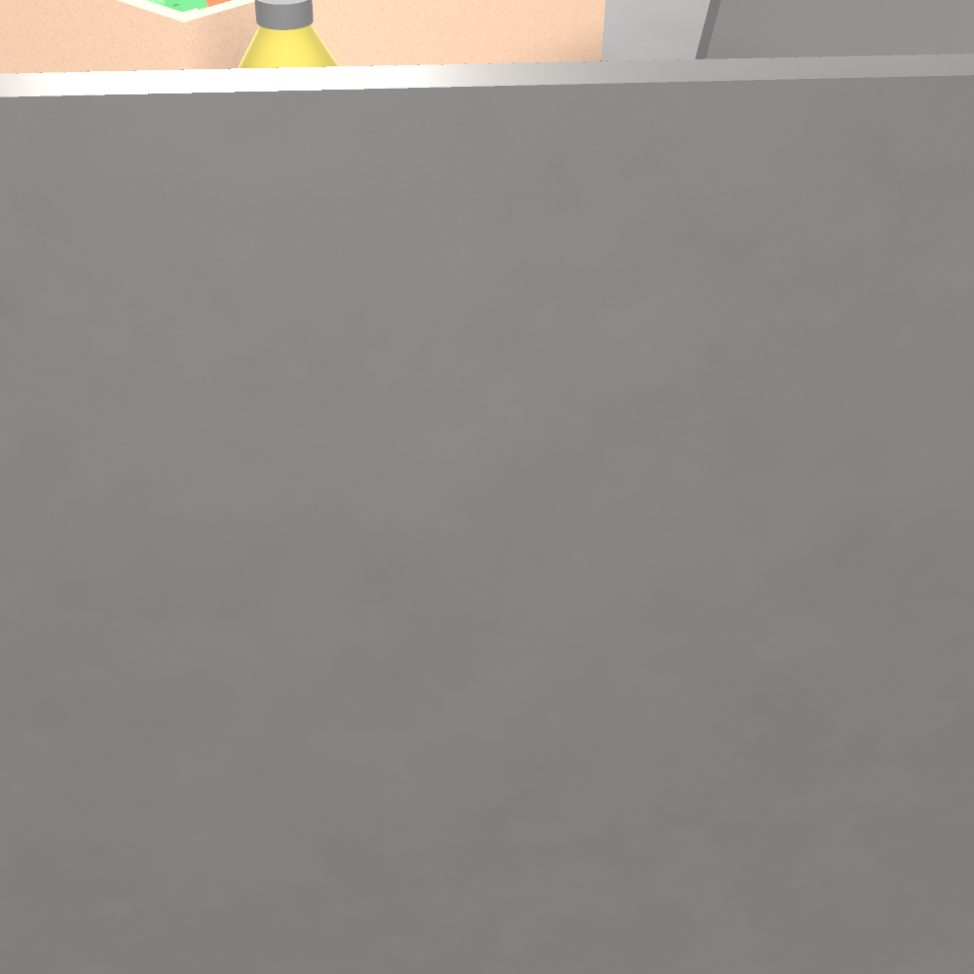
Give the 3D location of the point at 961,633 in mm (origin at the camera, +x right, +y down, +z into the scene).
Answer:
(208, 64, 564)

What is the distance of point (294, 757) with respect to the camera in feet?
1.841

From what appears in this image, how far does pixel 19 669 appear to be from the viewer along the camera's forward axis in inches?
20.13

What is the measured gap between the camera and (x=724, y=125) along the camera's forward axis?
408mm

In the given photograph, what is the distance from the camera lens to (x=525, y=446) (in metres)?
0.475

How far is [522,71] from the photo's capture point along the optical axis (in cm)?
40.2

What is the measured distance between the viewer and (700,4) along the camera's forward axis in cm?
113.1

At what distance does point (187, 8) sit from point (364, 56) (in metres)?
0.190

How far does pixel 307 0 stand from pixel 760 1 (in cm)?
37.9

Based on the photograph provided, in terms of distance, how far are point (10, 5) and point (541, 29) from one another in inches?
14.33

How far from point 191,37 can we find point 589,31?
0.387 metres

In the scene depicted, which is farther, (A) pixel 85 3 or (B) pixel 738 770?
(A) pixel 85 3

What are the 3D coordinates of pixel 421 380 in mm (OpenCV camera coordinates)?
(-23, -37, 452)

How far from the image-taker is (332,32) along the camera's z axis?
0.774 m

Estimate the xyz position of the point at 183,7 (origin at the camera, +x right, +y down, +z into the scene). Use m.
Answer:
(-0.215, -0.341, 0.913)

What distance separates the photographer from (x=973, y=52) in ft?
2.680

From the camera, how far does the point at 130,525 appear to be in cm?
47.5

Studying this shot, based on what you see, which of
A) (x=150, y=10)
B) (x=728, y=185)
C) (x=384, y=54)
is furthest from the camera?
(x=384, y=54)

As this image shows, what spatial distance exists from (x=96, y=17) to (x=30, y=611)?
40.0cm

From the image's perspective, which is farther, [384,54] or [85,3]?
[384,54]

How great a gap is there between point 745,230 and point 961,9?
491mm

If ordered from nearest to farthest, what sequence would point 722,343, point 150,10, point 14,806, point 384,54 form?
point 722,343
point 14,806
point 150,10
point 384,54
